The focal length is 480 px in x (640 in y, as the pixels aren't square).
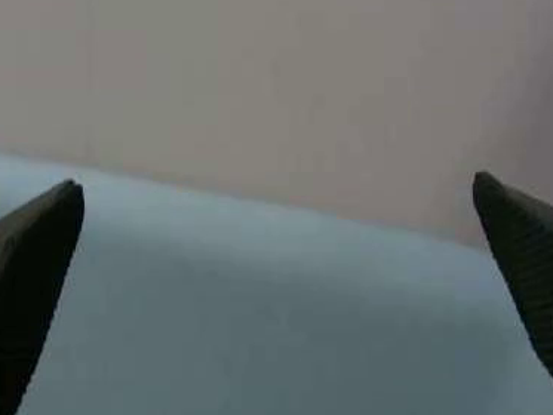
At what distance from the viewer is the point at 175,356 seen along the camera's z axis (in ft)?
1.900

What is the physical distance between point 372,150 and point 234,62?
18.9cm

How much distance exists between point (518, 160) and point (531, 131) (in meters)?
0.028

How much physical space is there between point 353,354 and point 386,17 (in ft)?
0.958

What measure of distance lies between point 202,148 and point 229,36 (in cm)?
11.4

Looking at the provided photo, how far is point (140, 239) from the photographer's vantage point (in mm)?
591

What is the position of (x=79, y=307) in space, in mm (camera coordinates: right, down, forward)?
(-252, 96, 596)

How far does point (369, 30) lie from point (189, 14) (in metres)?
0.225

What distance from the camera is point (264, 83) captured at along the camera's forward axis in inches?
23.68

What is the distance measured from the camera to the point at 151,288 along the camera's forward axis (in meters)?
0.578

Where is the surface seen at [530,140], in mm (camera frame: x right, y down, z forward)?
(282, -57, 558)

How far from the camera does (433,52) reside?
1.846 ft

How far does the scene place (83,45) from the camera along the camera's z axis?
24.78 inches

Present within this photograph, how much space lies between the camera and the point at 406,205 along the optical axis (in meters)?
0.591

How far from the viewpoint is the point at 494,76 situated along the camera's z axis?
0.554 m

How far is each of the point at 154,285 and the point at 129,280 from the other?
34 millimetres

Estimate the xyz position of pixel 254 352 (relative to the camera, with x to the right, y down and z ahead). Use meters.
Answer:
(-0.027, 0.126, 0.561)

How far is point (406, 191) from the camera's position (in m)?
0.589
